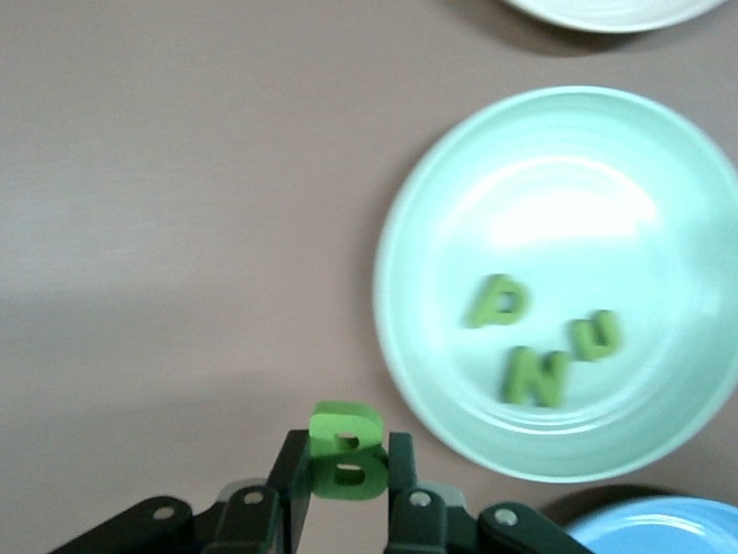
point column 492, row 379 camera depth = 265 mm
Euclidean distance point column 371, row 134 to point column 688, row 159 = 164 mm
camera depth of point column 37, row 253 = 254 mm
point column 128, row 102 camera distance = 252 mm
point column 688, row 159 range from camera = 253 mm
